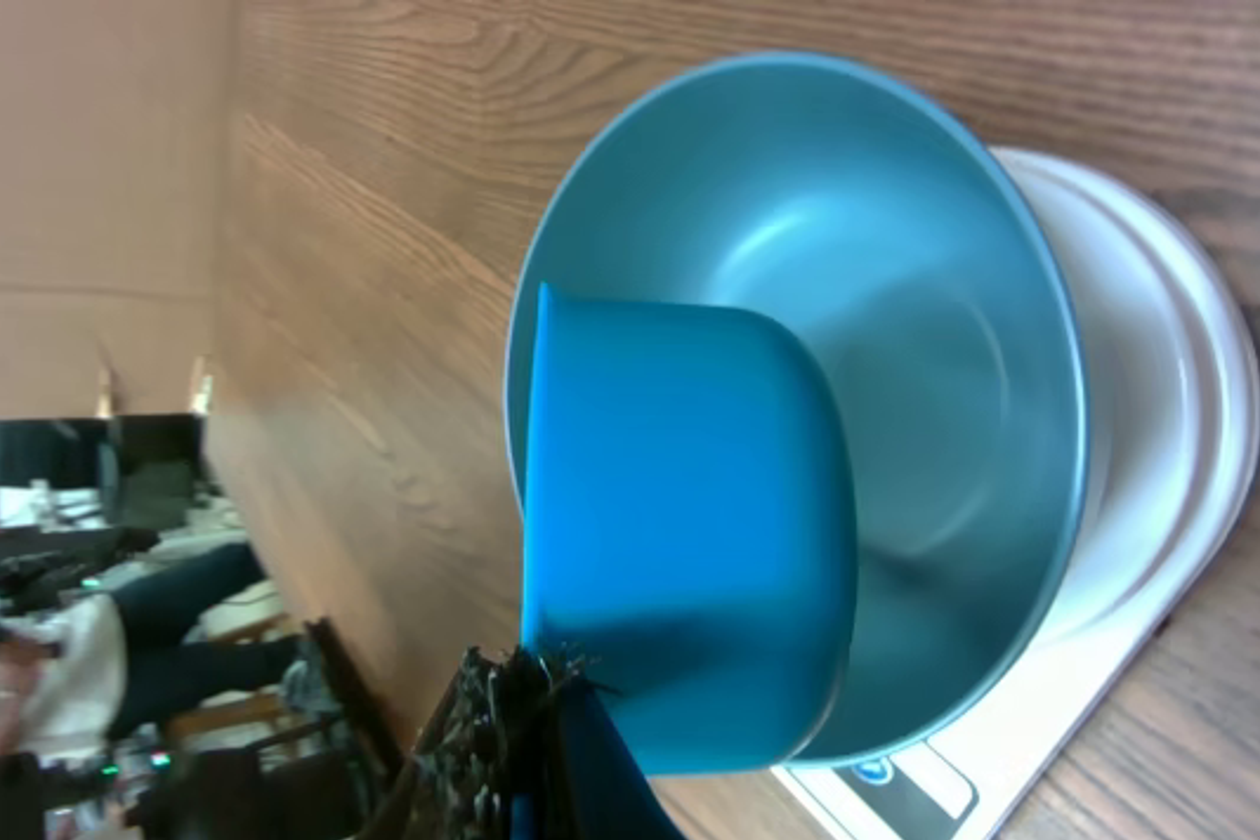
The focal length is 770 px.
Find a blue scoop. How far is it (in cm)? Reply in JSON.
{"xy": [692, 522], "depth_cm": 10.4}
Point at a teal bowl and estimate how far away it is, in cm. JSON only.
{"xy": [786, 192], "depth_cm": 22.4}
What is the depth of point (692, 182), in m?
0.226
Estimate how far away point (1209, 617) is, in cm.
19.2
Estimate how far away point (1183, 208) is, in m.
0.191
